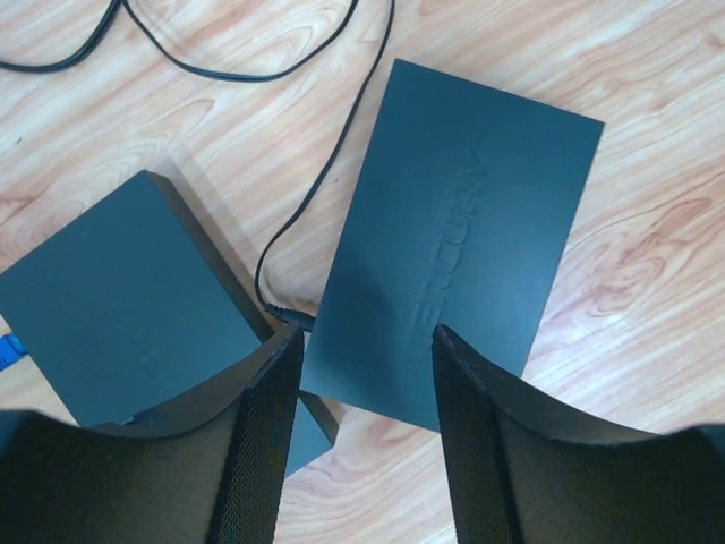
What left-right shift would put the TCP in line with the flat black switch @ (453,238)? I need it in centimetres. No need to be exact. Something like 4 cm right.
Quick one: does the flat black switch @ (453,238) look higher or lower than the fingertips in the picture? In the picture, the flat black switch @ (453,238) appears higher than the fingertips.
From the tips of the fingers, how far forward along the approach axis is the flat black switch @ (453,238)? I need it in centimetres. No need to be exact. Something like 6 cm.
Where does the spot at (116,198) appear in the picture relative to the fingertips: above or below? The spot at (116,198) appears above the fingertips in the picture.
